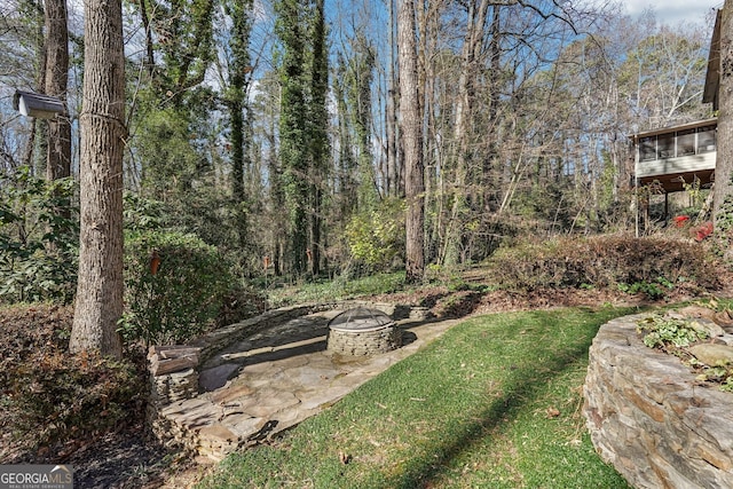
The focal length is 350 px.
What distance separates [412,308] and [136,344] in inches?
169

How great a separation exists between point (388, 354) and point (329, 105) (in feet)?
42.2

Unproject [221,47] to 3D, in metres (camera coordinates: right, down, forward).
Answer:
(-5.10, -6.93, 12.15)

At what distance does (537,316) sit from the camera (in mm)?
5113

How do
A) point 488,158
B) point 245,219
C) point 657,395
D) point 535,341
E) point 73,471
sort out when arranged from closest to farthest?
point 657,395 → point 73,471 → point 535,341 → point 488,158 → point 245,219

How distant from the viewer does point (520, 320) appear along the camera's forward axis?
5070 mm

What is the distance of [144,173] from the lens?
363 inches

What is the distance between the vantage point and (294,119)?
12375 mm

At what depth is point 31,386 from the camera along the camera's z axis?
3.13 m

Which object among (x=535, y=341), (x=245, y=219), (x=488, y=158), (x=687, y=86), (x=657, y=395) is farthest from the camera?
(x=687, y=86)

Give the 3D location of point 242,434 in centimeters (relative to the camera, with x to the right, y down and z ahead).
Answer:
(-105, 161, 293)

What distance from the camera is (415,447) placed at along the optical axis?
2705mm

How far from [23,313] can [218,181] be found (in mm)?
7616

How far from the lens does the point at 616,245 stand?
5.68 m

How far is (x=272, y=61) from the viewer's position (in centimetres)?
1300

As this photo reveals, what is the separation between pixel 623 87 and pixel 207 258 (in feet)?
77.3

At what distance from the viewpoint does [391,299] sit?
7160mm

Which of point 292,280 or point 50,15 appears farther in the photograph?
point 292,280

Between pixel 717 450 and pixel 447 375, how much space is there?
2.44 metres

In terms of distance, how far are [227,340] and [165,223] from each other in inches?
187

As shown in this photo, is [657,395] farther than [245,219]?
No

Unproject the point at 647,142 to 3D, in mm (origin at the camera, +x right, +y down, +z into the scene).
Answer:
(10927, -3961, 13422)

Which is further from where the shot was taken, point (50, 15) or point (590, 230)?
point (590, 230)
